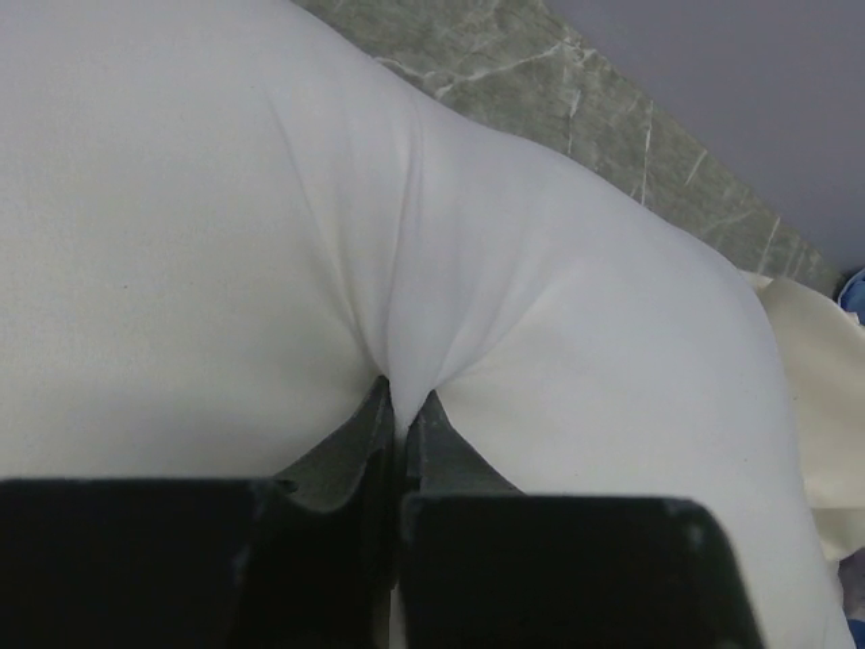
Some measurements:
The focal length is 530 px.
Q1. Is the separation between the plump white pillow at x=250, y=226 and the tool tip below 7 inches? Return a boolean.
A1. true

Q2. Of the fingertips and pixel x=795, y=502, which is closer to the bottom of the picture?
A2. pixel x=795, y=502

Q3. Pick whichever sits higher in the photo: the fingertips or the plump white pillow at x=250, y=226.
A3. the plump white pillow at x=250, y=226

